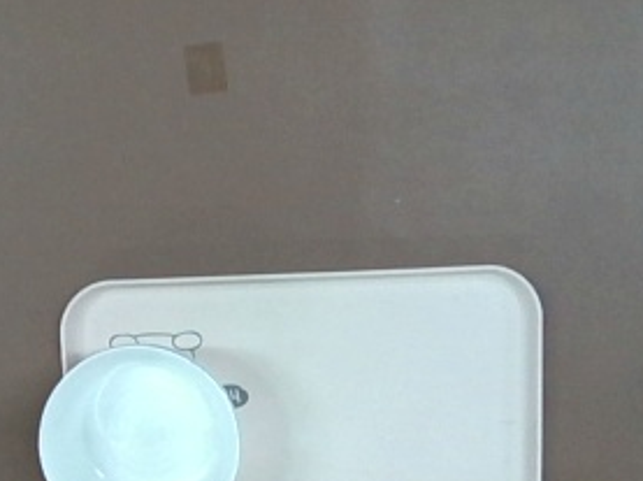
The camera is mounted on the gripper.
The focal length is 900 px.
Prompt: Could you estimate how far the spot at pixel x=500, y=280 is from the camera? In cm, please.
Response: Roughly 58.5 centimeters

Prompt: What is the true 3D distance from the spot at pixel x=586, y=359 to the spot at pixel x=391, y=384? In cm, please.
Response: Roughly 12.7 centimeters

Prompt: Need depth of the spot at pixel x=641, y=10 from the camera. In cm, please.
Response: Roughly 59.3 centimeters

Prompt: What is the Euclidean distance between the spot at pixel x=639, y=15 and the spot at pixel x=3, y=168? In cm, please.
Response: Roughly 40.6 centimeters

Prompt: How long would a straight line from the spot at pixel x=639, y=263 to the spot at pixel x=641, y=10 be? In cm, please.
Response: Roughly 15.5 centimeters

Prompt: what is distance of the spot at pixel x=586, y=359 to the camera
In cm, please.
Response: Roughly 59.1 centimeters

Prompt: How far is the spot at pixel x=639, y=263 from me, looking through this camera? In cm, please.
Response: Roughly 59.3 centimeters

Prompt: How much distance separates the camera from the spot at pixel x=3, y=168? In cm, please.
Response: Roughly 56.6 centimeters

